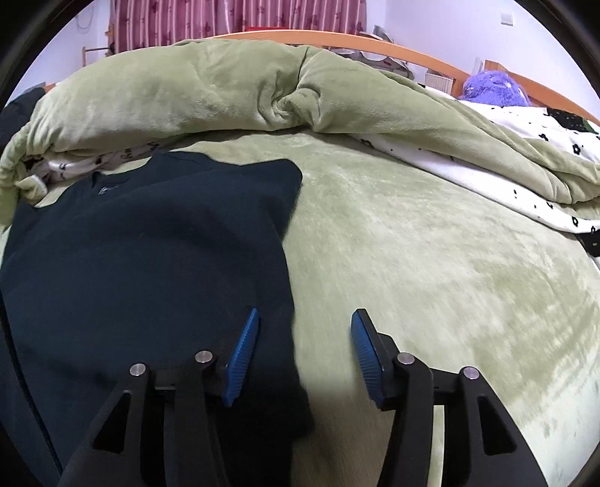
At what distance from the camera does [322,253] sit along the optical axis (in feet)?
0.570

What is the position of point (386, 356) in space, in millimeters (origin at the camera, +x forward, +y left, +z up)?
(80, -32, -39)

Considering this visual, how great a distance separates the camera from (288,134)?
1.163 ft

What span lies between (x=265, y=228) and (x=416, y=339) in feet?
0.411

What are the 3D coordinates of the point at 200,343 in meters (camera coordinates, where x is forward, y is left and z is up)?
(0.114, 0.059, -0.050)

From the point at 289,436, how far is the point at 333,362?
48 mm

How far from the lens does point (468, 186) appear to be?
27.0cm

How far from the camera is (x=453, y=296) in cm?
14.8

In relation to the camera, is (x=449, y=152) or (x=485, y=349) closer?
(x=485, y=349)

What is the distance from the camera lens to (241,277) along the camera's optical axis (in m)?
0.142

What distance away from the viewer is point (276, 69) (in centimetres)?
29.5

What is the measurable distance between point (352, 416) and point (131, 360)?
131mm

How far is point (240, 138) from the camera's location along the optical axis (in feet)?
1.080

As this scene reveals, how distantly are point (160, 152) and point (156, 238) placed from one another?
0.214 m

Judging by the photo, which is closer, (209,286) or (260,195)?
(209,286)

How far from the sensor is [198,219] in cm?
15.6

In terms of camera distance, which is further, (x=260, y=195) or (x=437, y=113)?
(x=437, y=113)

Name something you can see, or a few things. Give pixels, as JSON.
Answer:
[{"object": "purple plush toy", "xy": [491, 87]}]
